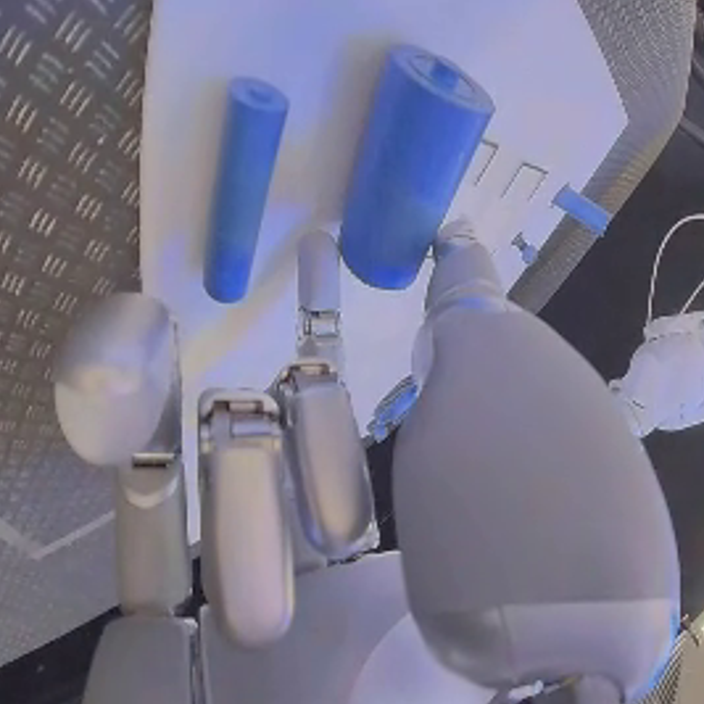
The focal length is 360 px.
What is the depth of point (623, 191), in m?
0.502
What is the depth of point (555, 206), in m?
0.283
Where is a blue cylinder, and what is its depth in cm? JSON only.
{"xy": [257, 112], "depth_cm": 6.5}
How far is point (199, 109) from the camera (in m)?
0.068
